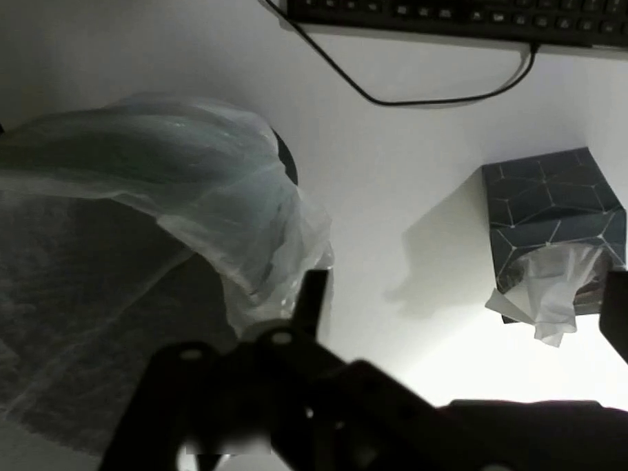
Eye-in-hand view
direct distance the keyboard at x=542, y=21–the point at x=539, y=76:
2.2 inches
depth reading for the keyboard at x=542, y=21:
16.6 inches
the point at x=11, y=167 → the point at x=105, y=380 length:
9.9 inches
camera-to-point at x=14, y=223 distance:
16.9 inches
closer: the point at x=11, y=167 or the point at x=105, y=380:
the point at x=11, y=167
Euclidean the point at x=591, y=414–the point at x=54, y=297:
19.1 inches
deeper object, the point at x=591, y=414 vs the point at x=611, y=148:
the point at x=611, y=148
